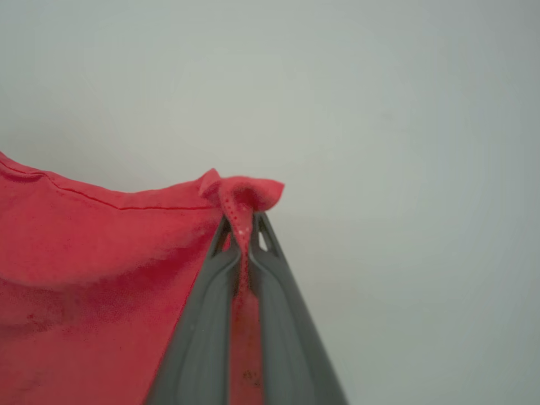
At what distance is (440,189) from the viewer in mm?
341

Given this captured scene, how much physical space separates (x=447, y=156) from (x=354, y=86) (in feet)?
0.441

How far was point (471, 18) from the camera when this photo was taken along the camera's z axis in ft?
0.989

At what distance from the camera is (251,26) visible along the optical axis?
0.321m

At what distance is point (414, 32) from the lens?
0.309 m

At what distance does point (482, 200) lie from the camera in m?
0.338

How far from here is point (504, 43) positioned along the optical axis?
11.96 inches

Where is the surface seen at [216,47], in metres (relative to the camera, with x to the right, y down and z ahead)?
(-0.066, -0.193, 0.330)

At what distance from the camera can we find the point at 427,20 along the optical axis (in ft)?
1.002

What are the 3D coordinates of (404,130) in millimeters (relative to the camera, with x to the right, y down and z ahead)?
(155, -84, 332)

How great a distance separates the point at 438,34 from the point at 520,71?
9.7 cm

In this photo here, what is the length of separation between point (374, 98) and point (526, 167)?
18.6 centimetres

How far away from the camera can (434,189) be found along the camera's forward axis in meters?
0.343

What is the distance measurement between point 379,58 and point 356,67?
0.026 m

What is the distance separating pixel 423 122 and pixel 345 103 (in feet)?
0.296

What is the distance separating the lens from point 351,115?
0.336 metres

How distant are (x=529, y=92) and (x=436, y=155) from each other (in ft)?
0.375

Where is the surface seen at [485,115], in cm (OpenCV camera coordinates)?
(23.8, -9.7, 31.9)
